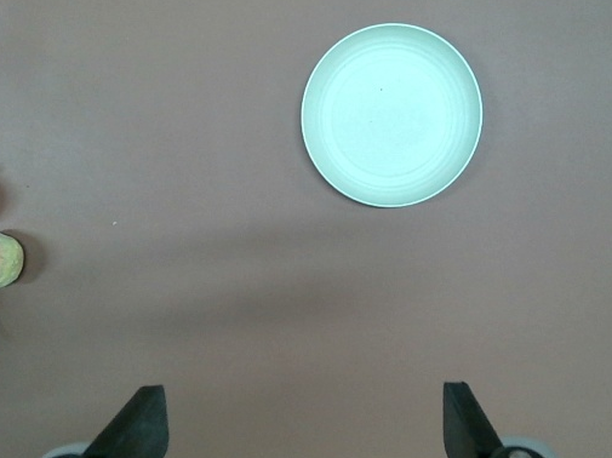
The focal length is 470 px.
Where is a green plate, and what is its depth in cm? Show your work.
Pixel: (393, 115)
Endpoints: (392, 23), (392, 207)
Size in pixels = 207 - 23 = 184 px
Physical size ~ 22.6 cm
Depth = focal length * physical size / size in pixels = 470 * 22.6 / 184 = 57.7 cm
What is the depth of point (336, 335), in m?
0.65
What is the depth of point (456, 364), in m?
0.64
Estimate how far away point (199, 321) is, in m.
0.65
